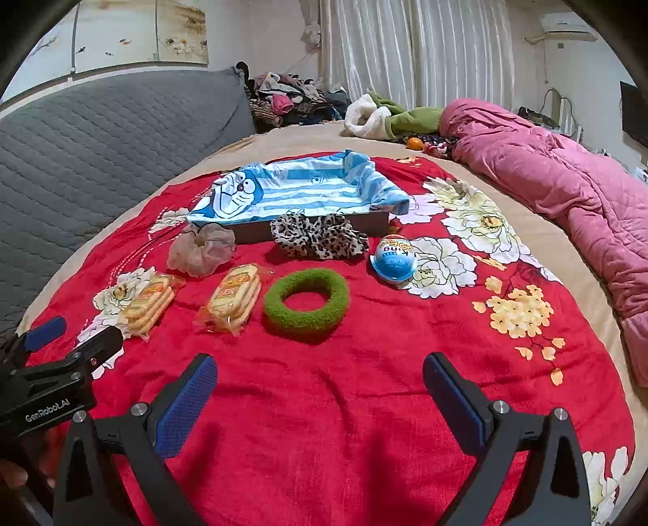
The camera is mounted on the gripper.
How wide is the toy egg at (394, 255), for grasping purposes?
a: 0.02m
b: 0.03m
c: 0.05m
Answer: c
Distance of the cloth-lined tray at (310, 192) from the lens?
a: 0.46m
b: 0.23m
Answer: a
What depth does the camera see the blanket at (364, 405) at?
a: 0.15m
b: 0.22m
Answer: a
Find the distance between the toy egg at (394, 255) and the cloth-lined tray at (310, 192).
a: 0.89m
b: 0.28m
c: 0.61m
d: 0.41m
Answer: b
